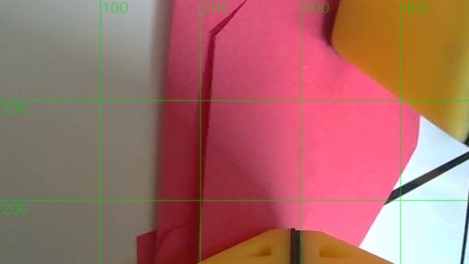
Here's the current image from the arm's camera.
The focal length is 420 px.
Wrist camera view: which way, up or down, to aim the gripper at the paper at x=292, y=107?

up

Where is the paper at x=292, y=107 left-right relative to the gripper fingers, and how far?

left 1 millimeter

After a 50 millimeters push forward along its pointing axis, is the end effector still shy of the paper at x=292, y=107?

no

